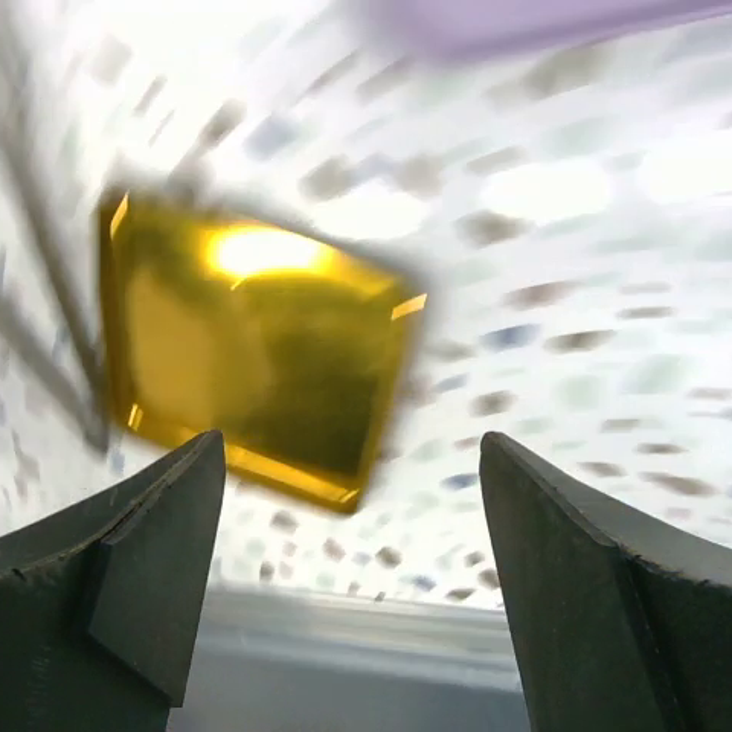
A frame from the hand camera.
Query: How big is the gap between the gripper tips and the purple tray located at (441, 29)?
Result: 16.5cm
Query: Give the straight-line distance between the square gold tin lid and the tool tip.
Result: 19.3cm
